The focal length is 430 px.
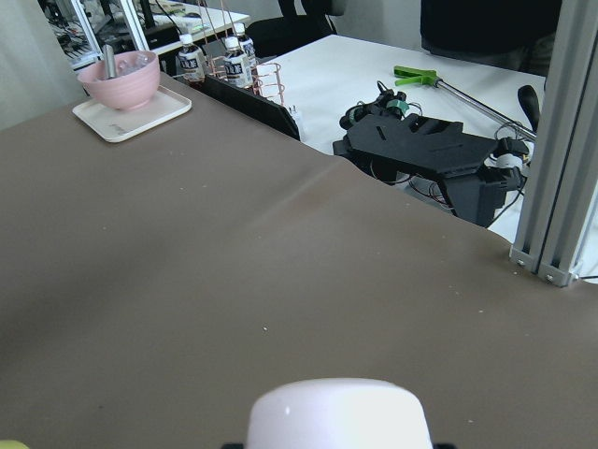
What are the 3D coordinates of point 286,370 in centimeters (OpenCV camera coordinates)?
(-1.4, 15.5, 45.2)

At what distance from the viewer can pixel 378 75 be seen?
4.145 ft

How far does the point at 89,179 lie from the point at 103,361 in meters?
0.464

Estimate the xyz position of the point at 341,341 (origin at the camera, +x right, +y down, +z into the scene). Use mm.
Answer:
(45, 129, 469)

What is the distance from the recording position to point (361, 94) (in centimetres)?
117.9

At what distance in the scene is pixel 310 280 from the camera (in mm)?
545

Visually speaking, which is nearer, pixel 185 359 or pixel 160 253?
pixel 185 359

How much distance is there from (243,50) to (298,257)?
686 mm

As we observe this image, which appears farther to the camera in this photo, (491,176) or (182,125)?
(182,125)

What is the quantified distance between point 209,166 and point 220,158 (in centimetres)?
3.1

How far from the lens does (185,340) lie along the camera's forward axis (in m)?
0.506

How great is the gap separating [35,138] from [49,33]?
81.0 cm

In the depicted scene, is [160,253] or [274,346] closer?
[274,346]

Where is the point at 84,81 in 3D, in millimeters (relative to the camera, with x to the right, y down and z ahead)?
(-511, -335, 1023)

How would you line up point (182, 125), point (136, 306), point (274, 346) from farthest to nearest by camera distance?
point (182, 125), point (136, 306), point (274, 346)

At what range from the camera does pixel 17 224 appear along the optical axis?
762mm

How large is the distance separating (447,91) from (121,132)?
2.623 ft

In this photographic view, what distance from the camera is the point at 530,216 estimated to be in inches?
18.09

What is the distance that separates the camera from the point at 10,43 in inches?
60.61

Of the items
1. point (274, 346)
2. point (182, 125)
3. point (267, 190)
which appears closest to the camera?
point (274, 346)

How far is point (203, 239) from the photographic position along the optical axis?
2.116 feet

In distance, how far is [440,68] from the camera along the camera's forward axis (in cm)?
122.0

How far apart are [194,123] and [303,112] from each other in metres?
0.313
